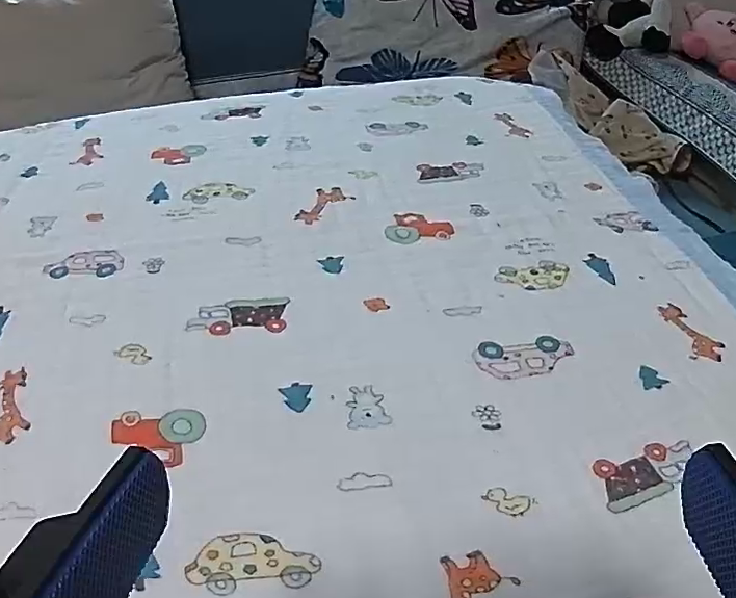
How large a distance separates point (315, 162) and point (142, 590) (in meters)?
0.349

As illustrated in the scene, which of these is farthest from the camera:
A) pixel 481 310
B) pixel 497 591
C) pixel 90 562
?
pixel 481 310

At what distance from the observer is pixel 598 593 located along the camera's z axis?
0.718 feet

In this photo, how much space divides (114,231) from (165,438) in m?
0.185

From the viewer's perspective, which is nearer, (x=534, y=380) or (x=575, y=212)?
(x=534, y=380)

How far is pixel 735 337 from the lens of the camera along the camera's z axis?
335 millimetres

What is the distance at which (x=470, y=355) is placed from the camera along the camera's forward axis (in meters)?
0.324

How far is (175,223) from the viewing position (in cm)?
41.6

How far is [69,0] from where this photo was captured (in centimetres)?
98.0

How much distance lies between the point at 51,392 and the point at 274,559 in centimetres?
14.7

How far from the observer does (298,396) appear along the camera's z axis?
0.984ft

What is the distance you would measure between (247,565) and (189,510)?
0.036 m

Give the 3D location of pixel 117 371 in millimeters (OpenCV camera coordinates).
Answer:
(-128, 37, 308)

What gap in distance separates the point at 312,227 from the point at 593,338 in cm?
19.0

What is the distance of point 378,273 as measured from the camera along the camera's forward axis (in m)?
0.376

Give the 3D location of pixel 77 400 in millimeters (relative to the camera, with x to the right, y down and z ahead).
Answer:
(-144, 51, 292)

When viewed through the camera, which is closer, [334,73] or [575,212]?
[575,212]

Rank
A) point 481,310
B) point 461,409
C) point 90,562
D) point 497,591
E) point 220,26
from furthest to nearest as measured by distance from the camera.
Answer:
point 220,26
point 481,310
point 461,409
point 497,591
point 90,562

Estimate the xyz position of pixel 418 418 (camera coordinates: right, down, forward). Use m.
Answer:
(0.023, 0.055, 0.291)

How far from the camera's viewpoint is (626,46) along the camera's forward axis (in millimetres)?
1242

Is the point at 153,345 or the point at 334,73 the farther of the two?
the point at 334,73

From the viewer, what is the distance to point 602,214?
0.436 meters

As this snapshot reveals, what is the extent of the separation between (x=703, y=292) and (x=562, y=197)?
13.4 centimetres
